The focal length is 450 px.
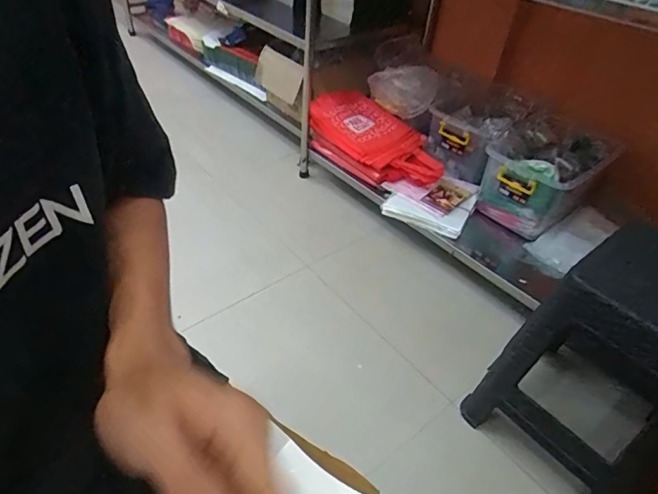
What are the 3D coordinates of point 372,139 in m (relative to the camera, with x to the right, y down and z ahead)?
(0.151, -0.378, 1.586)

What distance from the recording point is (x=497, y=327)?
1.369 meters

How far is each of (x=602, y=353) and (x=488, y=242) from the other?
0.467 m

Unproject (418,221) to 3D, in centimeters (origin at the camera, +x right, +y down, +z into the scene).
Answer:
(28.0, -8.1, 142.7)

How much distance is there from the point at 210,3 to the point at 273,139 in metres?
0.857

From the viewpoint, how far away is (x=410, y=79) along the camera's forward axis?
147.4cm

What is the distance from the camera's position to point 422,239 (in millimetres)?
1457

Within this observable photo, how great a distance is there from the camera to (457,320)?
148.8 cm

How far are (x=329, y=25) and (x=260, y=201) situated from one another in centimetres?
80.0

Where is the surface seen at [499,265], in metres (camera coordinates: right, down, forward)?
(0.548, 0.059, 1.475)

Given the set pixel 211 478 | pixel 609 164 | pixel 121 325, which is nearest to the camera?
pixel 211 478

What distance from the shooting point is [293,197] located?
6.013ft

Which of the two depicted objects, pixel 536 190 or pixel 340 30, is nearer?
pixel 536 190

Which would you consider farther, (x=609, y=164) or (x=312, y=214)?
(x=312, y=214)

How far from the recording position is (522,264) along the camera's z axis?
1411mm

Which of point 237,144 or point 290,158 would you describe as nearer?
point 290,158

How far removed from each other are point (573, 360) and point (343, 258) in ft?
2.836

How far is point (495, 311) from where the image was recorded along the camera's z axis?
1351 millimetres

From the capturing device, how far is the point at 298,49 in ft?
5.644

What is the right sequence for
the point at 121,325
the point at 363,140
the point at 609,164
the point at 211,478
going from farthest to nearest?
the point at 363,140 > the point at 609,164 > the point at 121,325 > the point at 211,478

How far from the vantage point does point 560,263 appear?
1266 mm

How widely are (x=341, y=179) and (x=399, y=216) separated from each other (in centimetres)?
29.5

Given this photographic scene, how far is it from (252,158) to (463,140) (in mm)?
906
